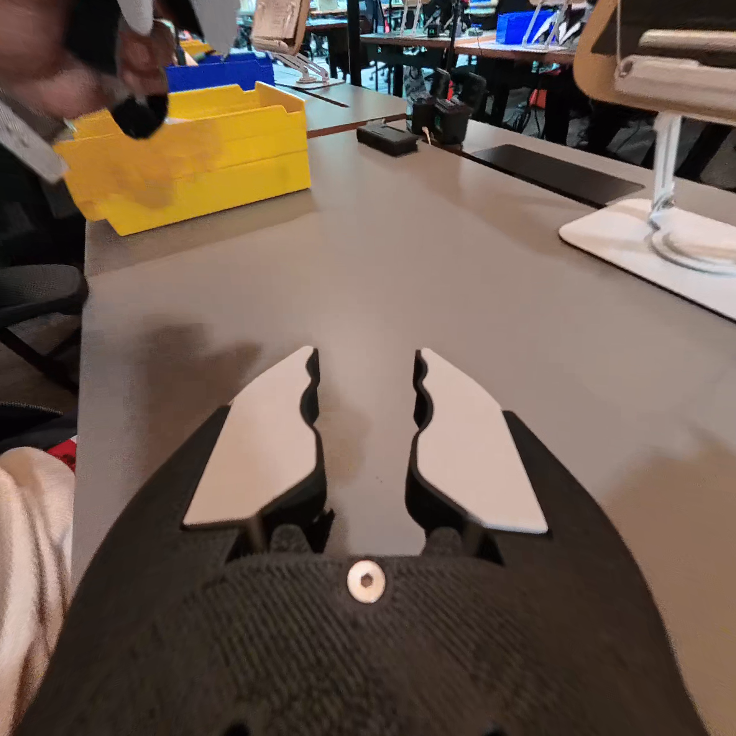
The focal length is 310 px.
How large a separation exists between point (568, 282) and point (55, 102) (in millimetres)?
409

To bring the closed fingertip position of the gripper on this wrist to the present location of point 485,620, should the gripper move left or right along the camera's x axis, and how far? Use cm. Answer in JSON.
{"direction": "right", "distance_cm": 1.8}

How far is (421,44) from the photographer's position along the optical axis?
74.46 inches

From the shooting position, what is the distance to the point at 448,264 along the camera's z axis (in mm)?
326

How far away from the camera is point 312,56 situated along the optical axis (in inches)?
157.21

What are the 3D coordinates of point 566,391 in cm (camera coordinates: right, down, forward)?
(14.1, 1.7, 21.9)

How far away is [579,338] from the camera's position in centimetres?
25.1

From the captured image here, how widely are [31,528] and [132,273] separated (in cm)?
25.7

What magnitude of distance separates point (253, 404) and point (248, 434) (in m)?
0.013

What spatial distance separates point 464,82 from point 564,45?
1.595 metres

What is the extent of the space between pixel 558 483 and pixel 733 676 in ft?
0.503

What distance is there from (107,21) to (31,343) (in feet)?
5.265

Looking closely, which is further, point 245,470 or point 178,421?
point 178,421

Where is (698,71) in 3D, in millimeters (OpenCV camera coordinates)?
(222, -200, 208)

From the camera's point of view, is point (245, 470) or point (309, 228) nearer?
point (245, 470)

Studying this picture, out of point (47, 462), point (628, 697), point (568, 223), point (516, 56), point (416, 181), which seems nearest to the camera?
point (628, 697)

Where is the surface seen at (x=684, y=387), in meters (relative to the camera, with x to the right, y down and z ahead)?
(0.221, 0.014, 0.216)

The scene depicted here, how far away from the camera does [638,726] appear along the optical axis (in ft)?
0.123

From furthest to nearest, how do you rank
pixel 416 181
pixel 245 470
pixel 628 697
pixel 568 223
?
pixel 416 181 > pixel 568 223 > pixel 245 470 > pixel 628 697

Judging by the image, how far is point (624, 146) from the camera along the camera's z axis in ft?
8.051

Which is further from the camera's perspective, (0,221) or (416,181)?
(0,221)

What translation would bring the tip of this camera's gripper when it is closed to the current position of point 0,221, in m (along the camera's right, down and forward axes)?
(-1.002, -0.392, 0.696)

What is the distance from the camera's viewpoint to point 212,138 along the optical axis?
1.192ft

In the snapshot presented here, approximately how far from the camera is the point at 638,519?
0.539 ft

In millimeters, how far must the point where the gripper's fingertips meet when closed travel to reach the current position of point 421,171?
480

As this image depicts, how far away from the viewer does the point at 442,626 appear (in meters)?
0.046

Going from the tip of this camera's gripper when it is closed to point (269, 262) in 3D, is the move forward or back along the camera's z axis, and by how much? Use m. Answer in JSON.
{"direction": "forward", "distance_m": 0.198}
